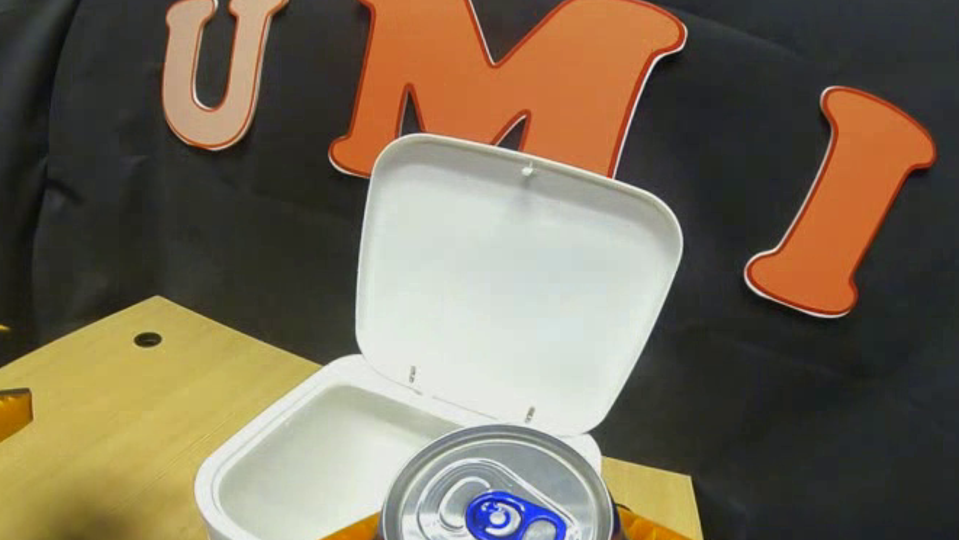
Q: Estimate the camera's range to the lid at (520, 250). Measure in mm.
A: 251 millimeters
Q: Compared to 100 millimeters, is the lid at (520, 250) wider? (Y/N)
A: Y
